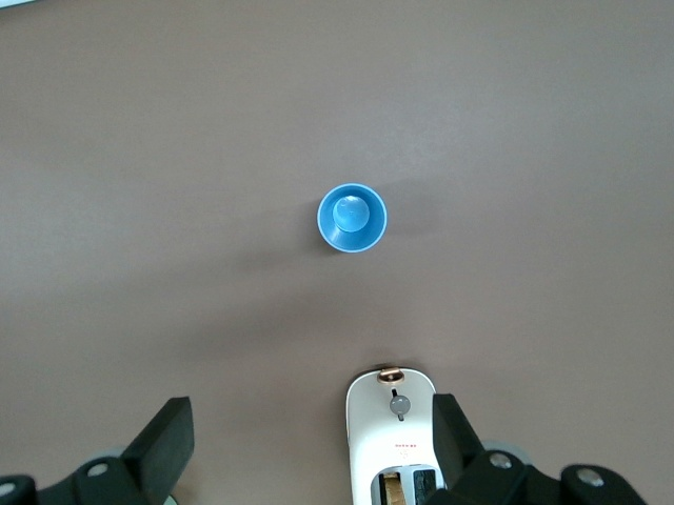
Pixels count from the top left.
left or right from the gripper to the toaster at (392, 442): right
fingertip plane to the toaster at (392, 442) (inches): 12.3
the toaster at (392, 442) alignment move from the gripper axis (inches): 3.1 right and 8.3 down
